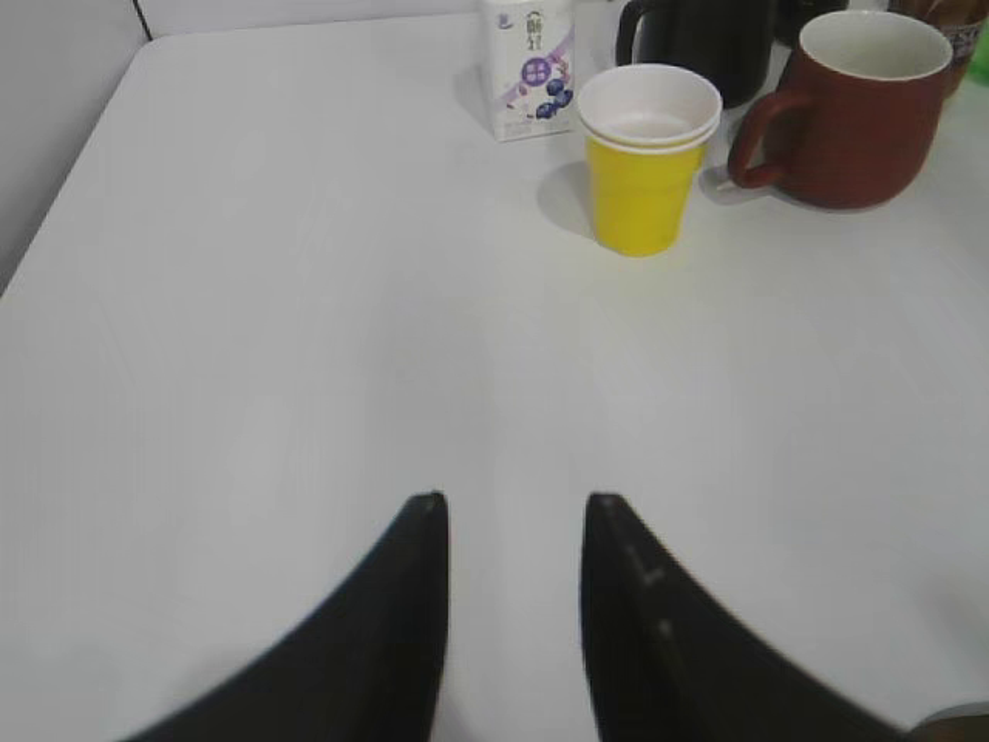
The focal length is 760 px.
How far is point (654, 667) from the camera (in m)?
0.076
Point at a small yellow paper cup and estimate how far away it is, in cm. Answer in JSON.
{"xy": [648, 161], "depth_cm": 37.7}
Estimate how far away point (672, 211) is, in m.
0.410
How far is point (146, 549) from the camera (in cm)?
32.1
